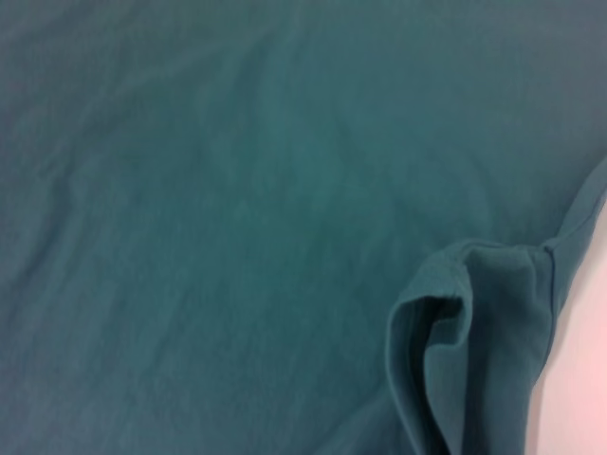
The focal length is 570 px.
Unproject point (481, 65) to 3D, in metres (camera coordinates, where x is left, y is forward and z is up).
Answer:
(-0.085, 0.286, 0.081)

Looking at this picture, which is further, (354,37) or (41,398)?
(354,37)

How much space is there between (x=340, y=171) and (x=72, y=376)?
0.136 metres

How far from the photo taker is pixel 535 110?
27.2 cm

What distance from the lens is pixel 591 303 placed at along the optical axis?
8.89 inches

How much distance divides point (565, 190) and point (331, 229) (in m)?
0.103

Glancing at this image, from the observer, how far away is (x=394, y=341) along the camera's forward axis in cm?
21.6

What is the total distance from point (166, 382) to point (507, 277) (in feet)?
0.447

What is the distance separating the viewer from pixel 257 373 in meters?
0.212

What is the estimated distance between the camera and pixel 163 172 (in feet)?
0.839

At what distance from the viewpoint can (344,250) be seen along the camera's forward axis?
23.6 centimetres

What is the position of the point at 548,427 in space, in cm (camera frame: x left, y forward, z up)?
(-8.4, 20.3, -7.0)

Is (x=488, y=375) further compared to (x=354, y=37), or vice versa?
(x=354, y=37)

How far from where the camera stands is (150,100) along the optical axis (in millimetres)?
275

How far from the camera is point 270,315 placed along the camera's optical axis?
223mm

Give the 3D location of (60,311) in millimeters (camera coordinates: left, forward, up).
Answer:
(96, 224, -32)

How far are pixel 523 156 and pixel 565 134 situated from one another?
0.025m

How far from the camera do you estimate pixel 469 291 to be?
220mm

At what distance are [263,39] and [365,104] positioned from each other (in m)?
0.066

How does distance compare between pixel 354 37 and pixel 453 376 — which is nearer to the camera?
pixel 453 376

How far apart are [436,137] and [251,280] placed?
0.108m
